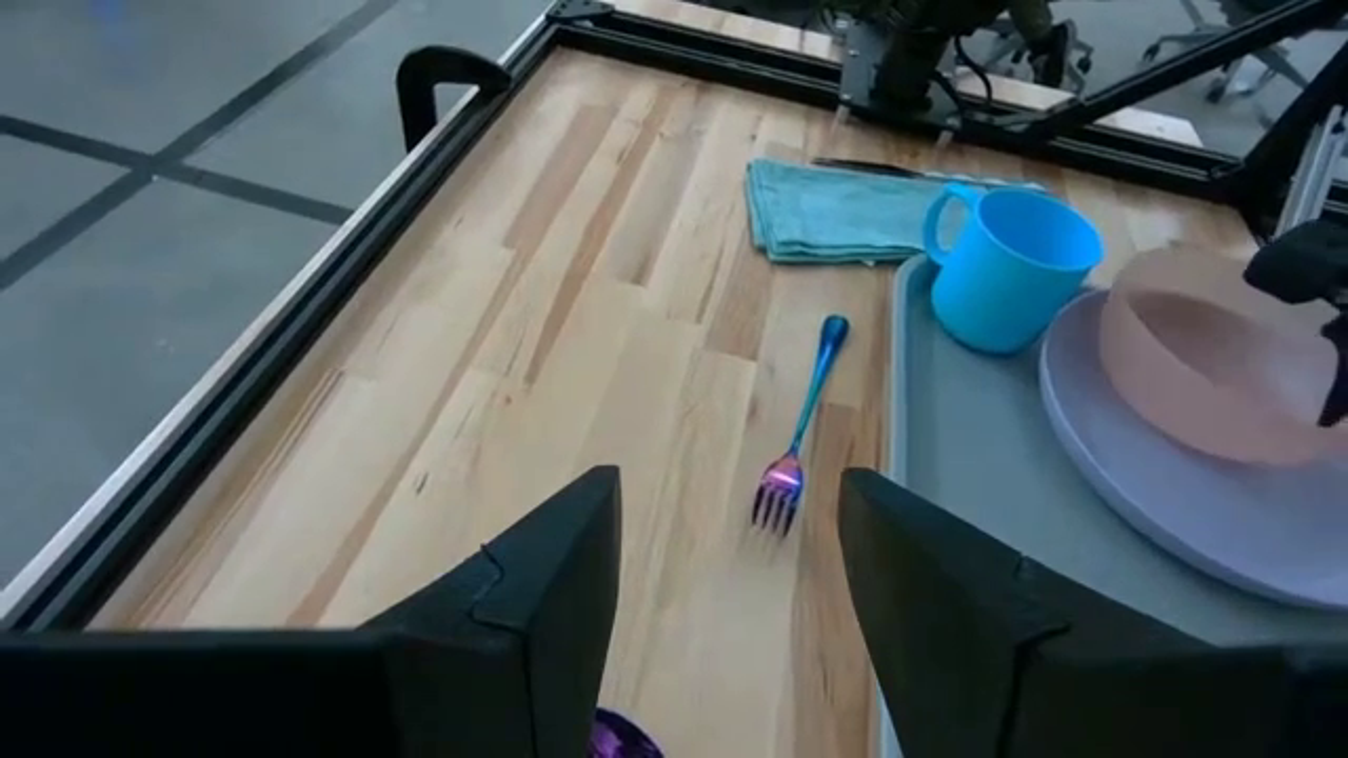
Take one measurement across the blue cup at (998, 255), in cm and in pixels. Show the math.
Physical size ≈ 11.3 cm
Edge pixels: (944, 328), (1044, 195)
Size in the image = √((1044 - 944)² + (328 - 195)²) = 166 px
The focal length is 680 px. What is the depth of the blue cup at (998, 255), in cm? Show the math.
Distance from the camera = focal length × physical size / size in the image = 680 × 11.3 / 166 = 46.3 cm
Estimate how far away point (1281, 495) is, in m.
0.448
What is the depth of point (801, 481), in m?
0.407
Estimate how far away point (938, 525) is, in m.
0.083
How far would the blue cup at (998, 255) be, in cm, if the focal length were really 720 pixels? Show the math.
Distance from the camera = focal length × physical size / size in the image = 720 × 11.3 / 166 = 49.0 cm
